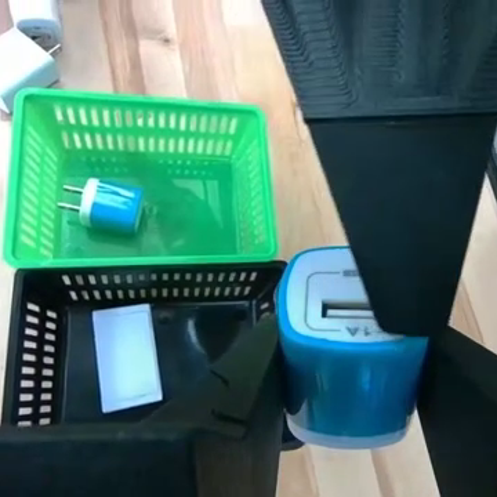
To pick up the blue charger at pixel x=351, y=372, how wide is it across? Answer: 2.6 cm
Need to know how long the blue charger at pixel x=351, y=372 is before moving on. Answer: 4.1 cm
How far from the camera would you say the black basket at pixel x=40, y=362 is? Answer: 25.5 cm
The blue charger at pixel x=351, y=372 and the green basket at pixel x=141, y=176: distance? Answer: 29.7 cm
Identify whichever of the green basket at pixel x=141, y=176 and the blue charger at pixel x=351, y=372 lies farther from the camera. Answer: the green basket
